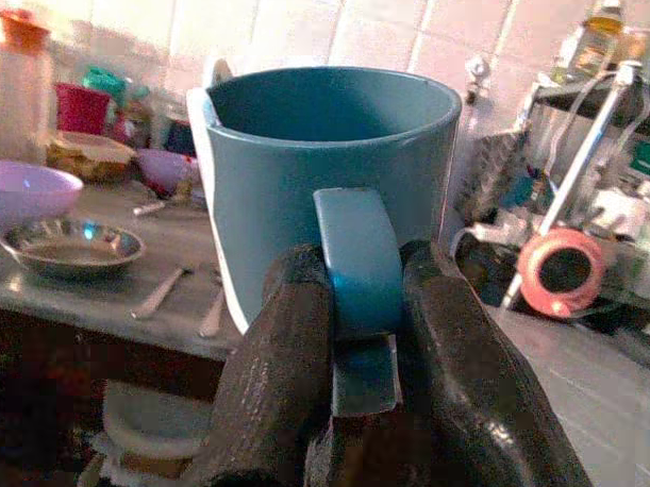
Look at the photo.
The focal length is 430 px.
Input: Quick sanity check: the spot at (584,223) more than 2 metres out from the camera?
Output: no
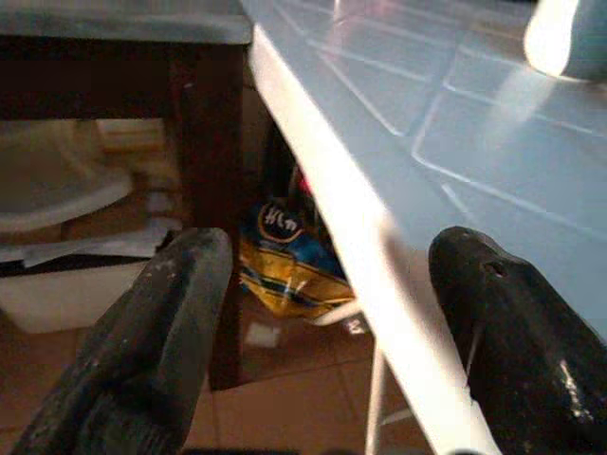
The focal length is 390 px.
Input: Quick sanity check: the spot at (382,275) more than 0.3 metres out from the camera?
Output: no
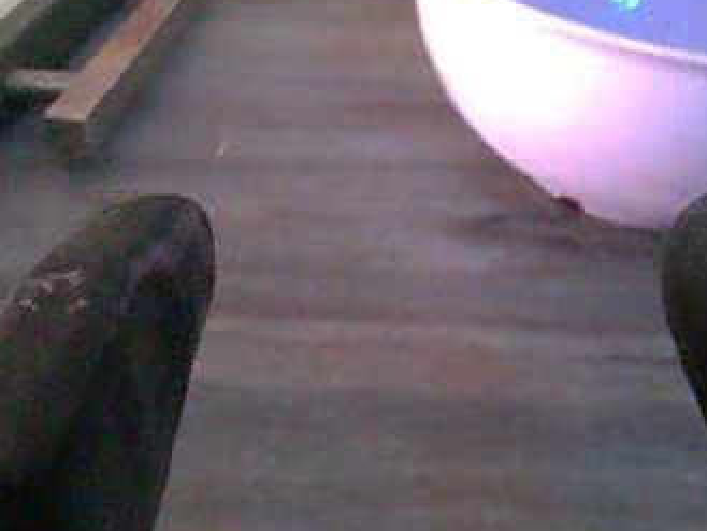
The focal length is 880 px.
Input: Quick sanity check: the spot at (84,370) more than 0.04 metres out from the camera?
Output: yes
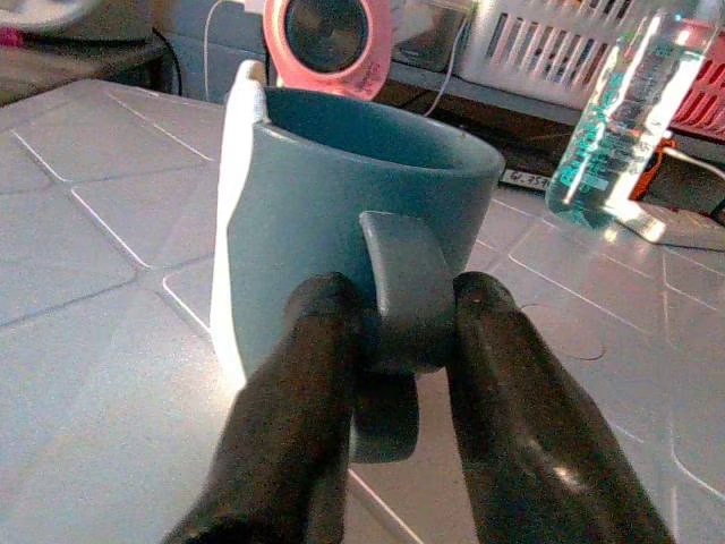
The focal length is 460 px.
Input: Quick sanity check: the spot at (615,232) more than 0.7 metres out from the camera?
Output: no
